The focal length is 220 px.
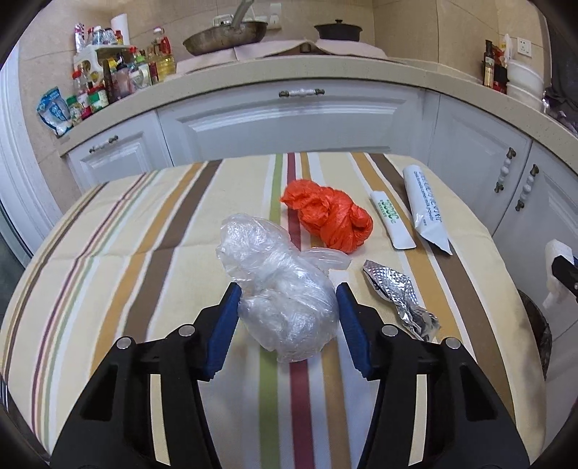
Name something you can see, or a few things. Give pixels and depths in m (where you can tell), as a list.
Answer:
- small tube [390, 224]: 0.207 m
- wok [224, 36]
- pot [337, 30]
- striped tablecloth [144, 252]: 0.211 m
- orange plastic bag [331, 218]: 0.175 m
- crumpled clear plastic bag [278, 288]

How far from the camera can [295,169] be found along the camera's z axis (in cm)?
31.9

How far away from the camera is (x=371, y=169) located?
312 mm

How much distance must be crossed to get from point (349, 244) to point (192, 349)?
141mm

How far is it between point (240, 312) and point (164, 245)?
0.517 ft

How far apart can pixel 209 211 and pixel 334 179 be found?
16.9 centimetres

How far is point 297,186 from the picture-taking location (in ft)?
0.689

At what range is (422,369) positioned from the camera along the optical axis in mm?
61

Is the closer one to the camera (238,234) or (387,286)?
(238,234)

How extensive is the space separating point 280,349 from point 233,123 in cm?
56.7

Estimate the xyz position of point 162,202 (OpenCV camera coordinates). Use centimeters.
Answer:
(-18.6, -4.5, 28.5)

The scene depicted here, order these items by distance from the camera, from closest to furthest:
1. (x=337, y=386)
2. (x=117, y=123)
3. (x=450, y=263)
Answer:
1. (x=337, y=386)
2. (x=450, y=263)
3. (x=117, y=123)

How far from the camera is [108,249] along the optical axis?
22.0 centimetres

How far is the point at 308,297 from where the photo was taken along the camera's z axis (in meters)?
0.107

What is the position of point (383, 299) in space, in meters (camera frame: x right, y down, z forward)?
(0.072, 0.051, 0.156)

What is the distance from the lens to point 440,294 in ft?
0.492

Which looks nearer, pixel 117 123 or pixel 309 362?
pixel 309 362

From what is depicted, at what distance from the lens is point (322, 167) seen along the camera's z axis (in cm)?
32.1
